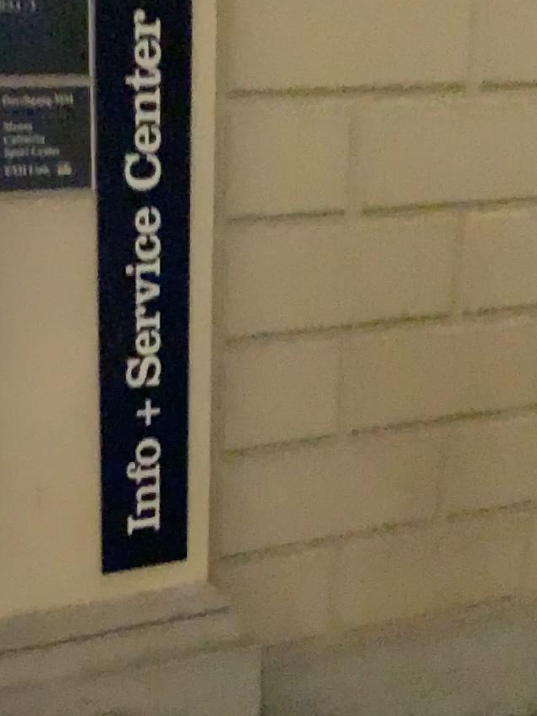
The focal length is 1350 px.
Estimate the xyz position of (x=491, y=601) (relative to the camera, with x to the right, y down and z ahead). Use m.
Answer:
(0.62, 0.67, 3.77)

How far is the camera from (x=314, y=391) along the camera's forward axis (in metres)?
3.30

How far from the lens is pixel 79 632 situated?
2.91m

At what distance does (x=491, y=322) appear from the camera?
354 cm

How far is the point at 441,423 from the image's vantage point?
139 inches

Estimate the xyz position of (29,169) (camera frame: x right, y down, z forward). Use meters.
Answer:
(-0.47, -0.37, 2.66)

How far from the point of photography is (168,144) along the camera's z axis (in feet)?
9.19

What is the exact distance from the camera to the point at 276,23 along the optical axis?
3.03 meters

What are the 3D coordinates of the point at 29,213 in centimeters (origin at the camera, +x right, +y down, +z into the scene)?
(-48, -29, 269)

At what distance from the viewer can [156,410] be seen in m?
2.92

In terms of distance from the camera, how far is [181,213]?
2.85m

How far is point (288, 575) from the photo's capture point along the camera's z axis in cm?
340
